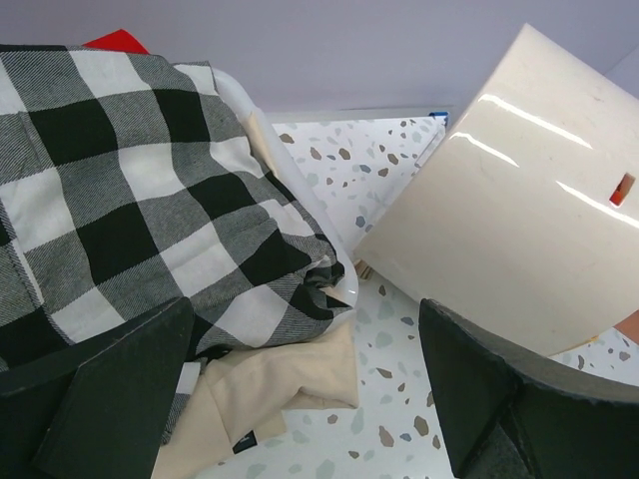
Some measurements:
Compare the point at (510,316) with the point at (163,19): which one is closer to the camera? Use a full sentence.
Of the point at (163,19) and the point at (510,316), the one nearer the lens is the point at (510,316).

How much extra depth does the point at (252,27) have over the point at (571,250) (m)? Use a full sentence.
The distance from the camera to the point at (252,27) minus the distance to the point at (571,250) comes out to 0.150 metres.

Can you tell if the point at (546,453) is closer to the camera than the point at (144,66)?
Yes

